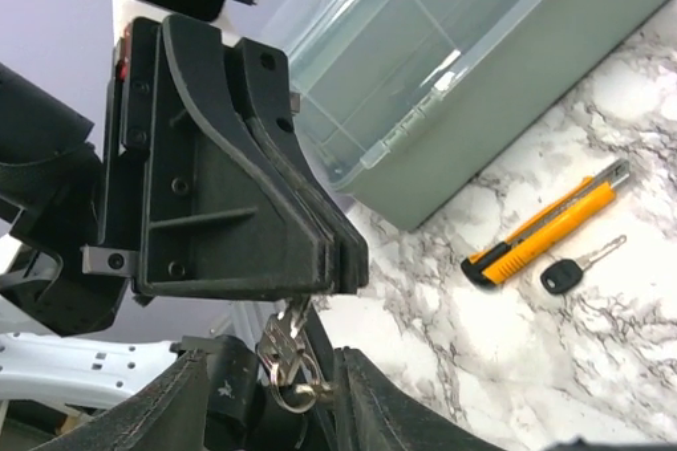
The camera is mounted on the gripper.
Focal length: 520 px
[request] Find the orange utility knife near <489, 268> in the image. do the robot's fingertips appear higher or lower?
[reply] Lower
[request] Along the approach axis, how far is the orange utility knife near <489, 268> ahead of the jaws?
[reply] 20.8cm
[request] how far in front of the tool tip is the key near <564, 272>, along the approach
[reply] 17.8cm
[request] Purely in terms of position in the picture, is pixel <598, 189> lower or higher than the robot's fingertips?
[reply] Higher
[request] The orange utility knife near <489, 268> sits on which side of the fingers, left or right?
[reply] Right
